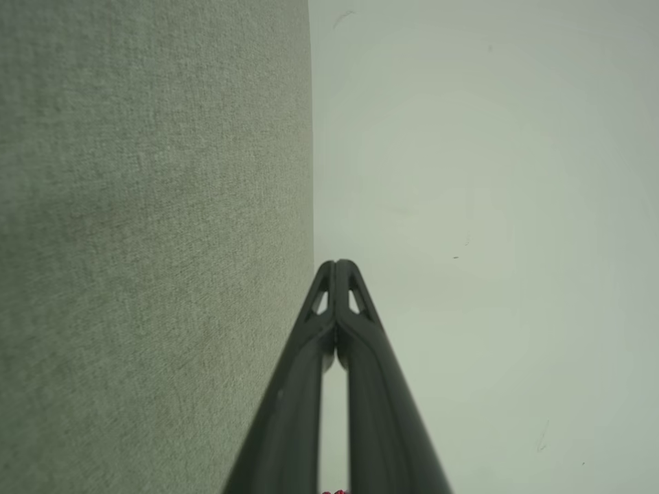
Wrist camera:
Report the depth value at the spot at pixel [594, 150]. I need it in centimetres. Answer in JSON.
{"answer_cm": 32.7}
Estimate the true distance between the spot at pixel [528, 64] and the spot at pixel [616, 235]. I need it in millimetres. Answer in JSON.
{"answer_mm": 199}
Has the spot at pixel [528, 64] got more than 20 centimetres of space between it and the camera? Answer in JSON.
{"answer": true}
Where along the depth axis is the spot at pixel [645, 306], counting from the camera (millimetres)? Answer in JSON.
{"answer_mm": 372}
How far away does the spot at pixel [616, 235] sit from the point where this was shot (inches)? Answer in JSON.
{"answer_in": 13.6}
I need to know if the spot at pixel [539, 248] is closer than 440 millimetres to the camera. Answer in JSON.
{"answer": true}
